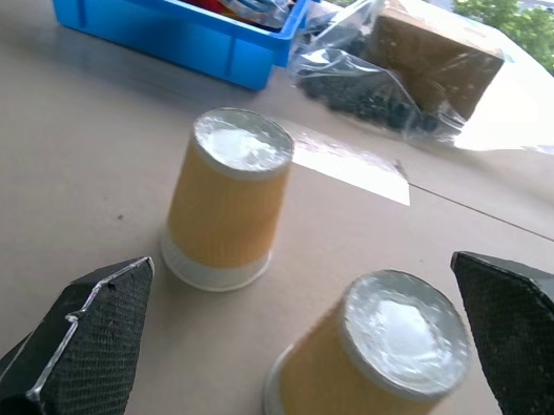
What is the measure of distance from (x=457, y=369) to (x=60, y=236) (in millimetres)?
218

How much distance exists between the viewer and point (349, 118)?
16.53 inches

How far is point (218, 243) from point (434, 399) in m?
0.13

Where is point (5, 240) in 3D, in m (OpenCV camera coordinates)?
(-0.154, 0.019, 0.229)

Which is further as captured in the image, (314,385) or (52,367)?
(314,385)

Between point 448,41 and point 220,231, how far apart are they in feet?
1.11

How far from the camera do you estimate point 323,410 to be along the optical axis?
0.543 ft

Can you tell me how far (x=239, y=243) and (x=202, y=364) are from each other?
0.07 meters

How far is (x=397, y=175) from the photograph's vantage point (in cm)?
37.2

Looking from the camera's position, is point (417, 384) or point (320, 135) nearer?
point (417, 384)

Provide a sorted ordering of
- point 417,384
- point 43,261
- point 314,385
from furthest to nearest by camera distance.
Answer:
point 43,261 > point 314,385 > point 417,384

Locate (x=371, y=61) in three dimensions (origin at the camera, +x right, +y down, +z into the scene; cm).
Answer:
(9.8, -15.1, 43.8)

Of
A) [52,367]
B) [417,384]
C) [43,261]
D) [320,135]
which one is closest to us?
[52,367]

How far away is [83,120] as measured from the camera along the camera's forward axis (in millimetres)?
314

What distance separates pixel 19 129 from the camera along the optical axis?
28.9 cm

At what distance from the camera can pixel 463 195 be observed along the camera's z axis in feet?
1.23

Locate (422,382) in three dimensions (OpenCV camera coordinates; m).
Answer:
(0.051, 0.062, 0.144)

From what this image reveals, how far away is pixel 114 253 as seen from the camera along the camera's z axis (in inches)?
9.47

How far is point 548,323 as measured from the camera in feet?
0.22

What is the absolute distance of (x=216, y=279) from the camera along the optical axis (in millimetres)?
238

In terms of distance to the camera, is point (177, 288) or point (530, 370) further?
point (177, 288)

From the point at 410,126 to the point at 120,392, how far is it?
16.42 inches
